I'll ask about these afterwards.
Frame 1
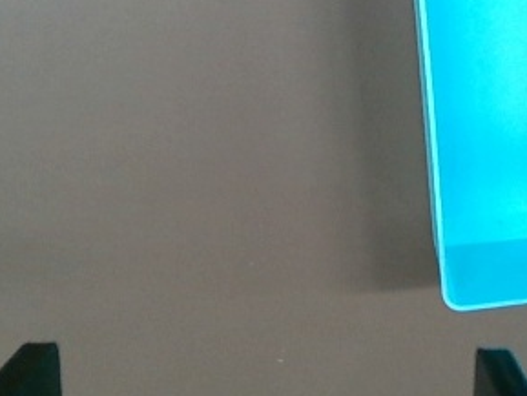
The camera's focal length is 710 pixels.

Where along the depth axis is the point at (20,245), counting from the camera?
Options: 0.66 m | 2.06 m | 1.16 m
0.66 m
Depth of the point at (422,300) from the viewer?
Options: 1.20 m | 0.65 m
0.65 m
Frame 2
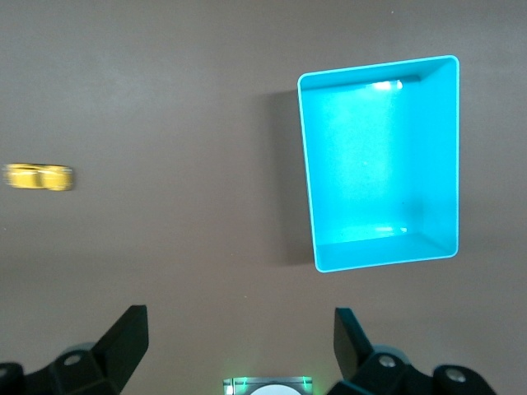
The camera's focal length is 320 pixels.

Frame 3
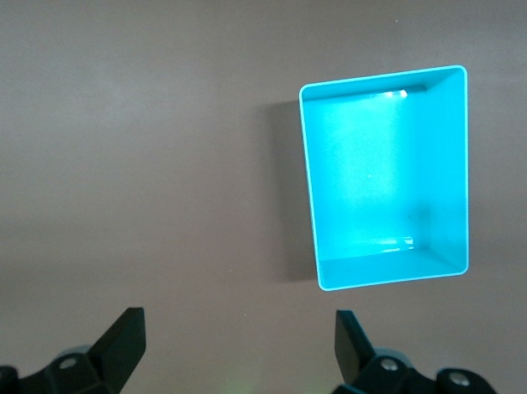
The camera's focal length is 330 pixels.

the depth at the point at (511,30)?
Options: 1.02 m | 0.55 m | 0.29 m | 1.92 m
0.55 m
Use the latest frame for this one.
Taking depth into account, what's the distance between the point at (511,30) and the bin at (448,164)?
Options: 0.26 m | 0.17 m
0.26 m
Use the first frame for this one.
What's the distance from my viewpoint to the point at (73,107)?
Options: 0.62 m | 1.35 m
0.62 m
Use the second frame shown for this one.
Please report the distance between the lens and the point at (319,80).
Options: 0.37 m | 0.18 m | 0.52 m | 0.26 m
0.52 m
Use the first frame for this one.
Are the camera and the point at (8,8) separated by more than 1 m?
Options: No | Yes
No
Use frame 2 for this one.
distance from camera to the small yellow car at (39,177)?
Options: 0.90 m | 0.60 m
0.60 m
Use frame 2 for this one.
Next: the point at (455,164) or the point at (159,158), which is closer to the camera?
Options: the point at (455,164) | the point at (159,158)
the point at (455,164)
